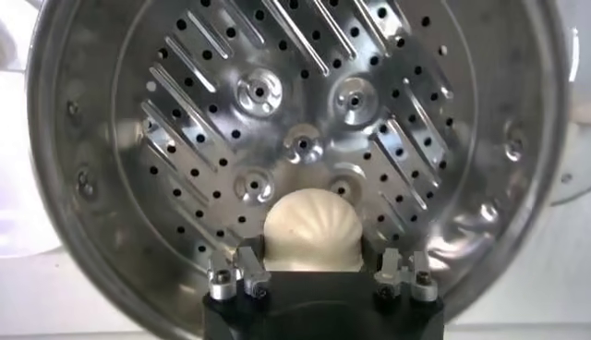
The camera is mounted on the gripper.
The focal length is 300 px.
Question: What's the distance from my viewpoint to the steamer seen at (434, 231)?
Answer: 263 mm.

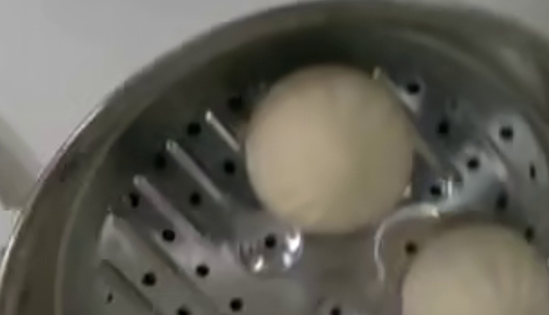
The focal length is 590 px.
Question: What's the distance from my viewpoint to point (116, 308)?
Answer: 297 mm.

